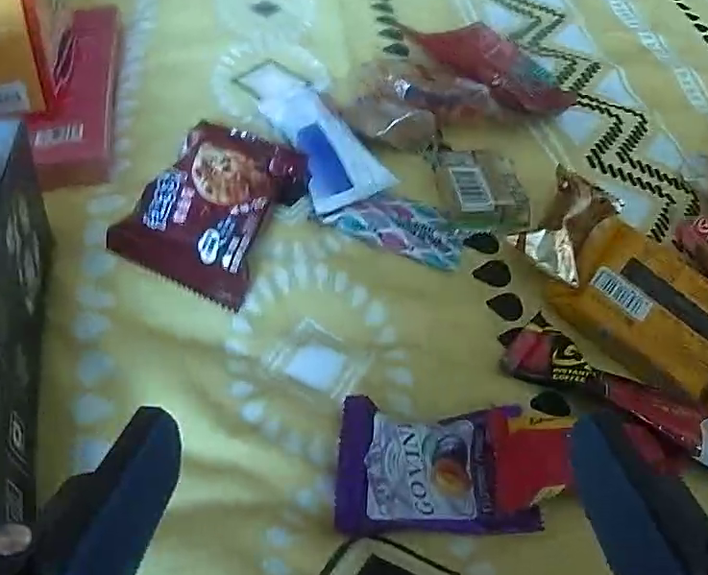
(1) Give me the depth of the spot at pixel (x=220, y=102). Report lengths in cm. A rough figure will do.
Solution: Around 32 cm.
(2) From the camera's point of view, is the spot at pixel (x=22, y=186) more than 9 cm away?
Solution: Yes
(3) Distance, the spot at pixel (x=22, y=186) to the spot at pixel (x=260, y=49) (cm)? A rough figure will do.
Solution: About 21 cm, straight-line.
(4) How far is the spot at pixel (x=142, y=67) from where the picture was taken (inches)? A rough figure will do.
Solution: About 13 in from the camera.
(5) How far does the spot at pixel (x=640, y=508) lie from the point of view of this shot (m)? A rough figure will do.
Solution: Looks like 0.08 m.
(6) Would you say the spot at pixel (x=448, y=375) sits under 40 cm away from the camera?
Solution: Yes
